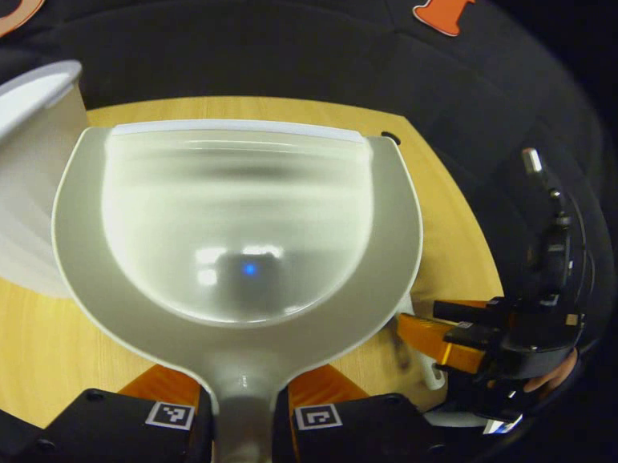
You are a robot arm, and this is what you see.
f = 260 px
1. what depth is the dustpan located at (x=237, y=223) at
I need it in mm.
147 mm
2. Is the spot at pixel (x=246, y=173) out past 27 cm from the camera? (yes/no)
no
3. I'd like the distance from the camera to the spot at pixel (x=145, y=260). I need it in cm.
12.5 cm
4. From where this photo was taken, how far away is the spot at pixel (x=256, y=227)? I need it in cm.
15.0 cm
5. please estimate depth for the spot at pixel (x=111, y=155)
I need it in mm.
119 mm
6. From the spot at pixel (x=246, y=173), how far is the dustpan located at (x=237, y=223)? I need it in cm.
3.5 cm
